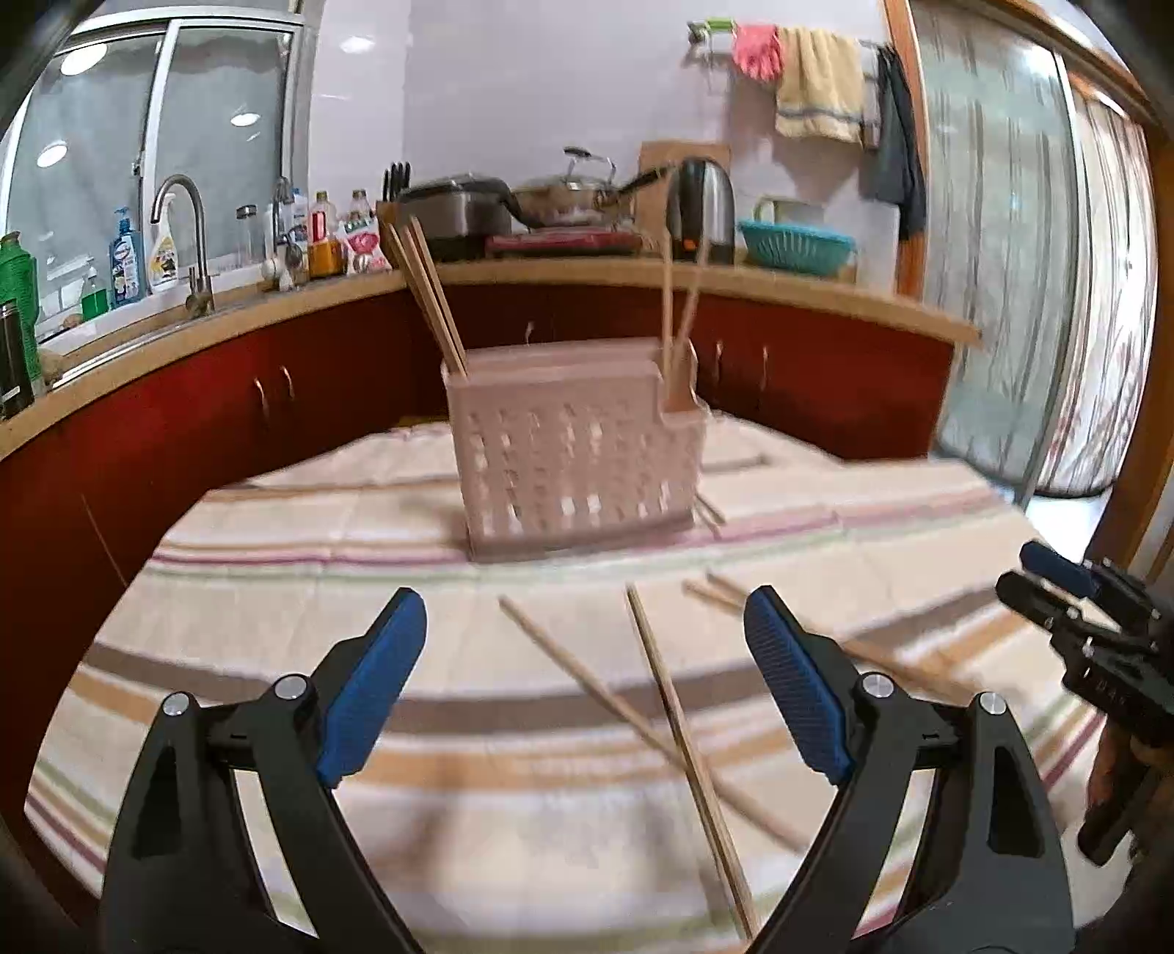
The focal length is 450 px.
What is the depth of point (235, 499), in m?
0.40
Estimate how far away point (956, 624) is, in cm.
24.7
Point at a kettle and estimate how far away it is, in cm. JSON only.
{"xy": [701, 199], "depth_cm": 72.1}
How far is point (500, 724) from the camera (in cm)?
21.4
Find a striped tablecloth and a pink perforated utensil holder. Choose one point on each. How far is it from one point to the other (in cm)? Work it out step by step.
Striped tablecloth: pixel (257, 602), depth: about 27.3 cm
Pink perforated utensil holder: pixel (580, 448), depth: about 29.7 cm
Difference in the image plane: about 27.7 cm
Depth difference = 29.7 - 27.3 = 2.4 cm
Straight-line distance = sqrt(difference in the image plane^2 + depth difference^2) = sqrt(27.7^2 + 2.4^2) = 27.8 cm
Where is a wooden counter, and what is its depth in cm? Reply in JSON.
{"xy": [808, 294], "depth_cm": 59.7}
